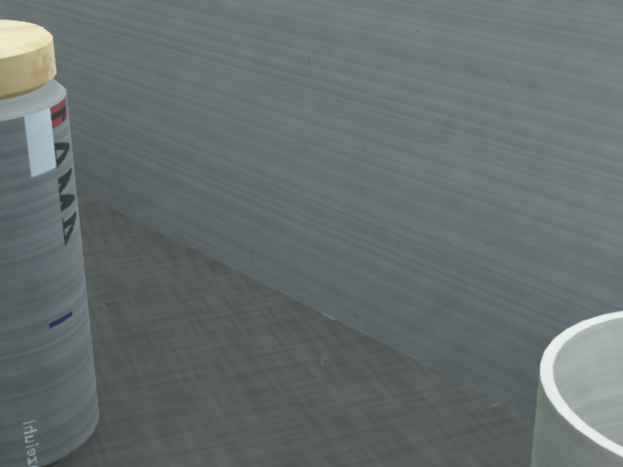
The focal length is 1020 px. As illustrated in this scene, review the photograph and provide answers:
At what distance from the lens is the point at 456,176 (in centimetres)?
38.4

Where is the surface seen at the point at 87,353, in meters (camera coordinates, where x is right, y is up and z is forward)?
(-0.079, -0.042, 0.361)

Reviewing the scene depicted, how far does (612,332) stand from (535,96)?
0.100m

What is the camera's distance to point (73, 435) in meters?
0.358

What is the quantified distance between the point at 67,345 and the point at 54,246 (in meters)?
0.037

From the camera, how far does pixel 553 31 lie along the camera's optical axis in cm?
33.5

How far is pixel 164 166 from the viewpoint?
0.536m

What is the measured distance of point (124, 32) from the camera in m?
0.531

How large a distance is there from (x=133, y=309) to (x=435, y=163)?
166mm

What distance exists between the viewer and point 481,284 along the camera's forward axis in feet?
1.277

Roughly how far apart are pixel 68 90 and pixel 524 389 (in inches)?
13.15

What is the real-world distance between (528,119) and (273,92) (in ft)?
0.452

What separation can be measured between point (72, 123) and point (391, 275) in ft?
0.847

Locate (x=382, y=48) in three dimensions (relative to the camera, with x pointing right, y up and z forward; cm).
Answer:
(2.7, 7.1, 39.5)

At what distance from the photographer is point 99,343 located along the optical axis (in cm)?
44.4

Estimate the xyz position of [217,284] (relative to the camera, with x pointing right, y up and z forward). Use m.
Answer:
(-0.046, -0.025, 0.497)

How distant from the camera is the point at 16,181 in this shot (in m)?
0.313

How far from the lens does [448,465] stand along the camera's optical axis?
0.361m
